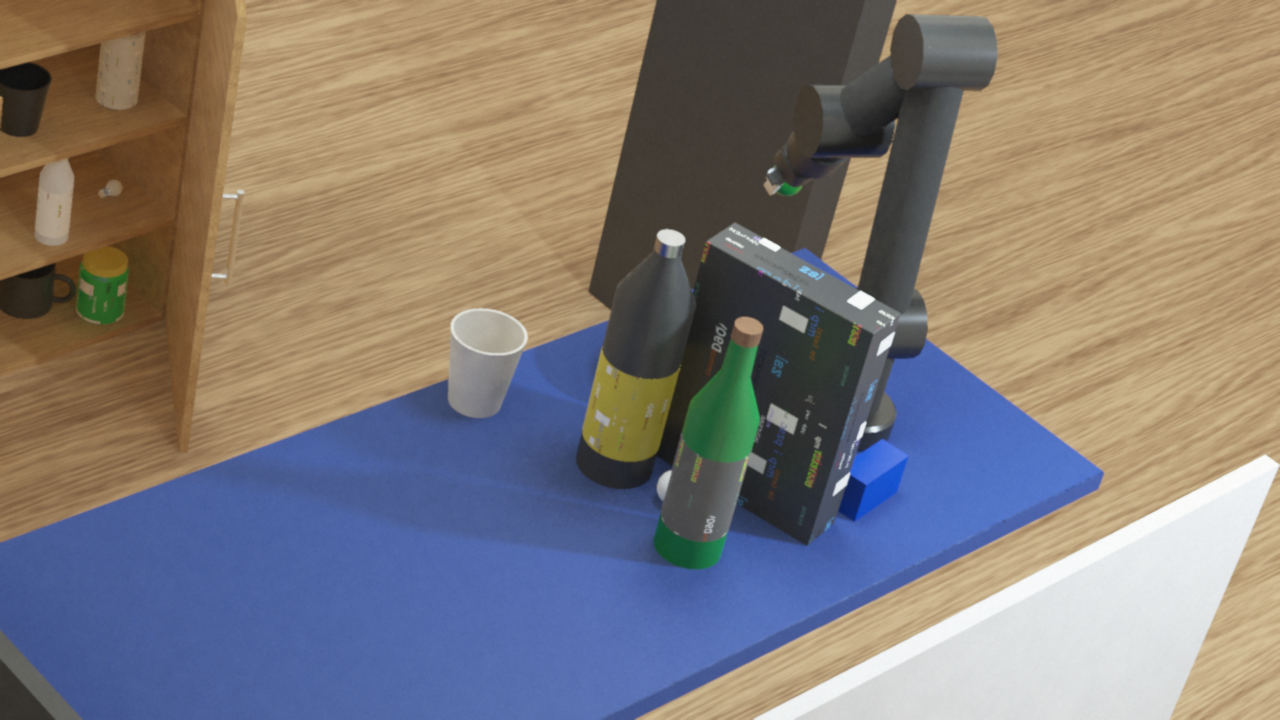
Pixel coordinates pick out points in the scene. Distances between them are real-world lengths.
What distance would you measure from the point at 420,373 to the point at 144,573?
6.056ft

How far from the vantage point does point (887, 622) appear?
434.6 centimetres

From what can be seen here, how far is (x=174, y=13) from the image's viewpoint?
422.6 cm

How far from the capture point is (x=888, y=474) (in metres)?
3.11

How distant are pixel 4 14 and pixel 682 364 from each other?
1559 mm

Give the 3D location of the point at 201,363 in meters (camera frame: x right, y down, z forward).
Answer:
(-0.721, 0.006, 4.524)

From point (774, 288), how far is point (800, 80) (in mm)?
1499

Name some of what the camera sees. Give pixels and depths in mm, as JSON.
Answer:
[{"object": "box", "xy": [790, 374], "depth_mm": 2964}, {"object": "bottle", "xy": [638, 369], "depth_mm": 2965}]

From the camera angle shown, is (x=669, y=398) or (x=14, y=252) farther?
(x=14, y=252)

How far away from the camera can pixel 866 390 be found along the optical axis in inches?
116.24

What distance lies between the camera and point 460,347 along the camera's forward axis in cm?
305.6

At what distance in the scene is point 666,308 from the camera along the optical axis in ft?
9.60

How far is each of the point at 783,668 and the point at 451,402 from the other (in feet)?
4.09

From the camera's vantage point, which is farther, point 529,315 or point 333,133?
point 333,133

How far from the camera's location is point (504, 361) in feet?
10.04

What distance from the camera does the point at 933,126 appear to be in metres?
3.01

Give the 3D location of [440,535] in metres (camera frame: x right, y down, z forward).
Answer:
(-0.213, 0.187, 2.935)

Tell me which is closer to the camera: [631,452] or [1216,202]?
[631,452]
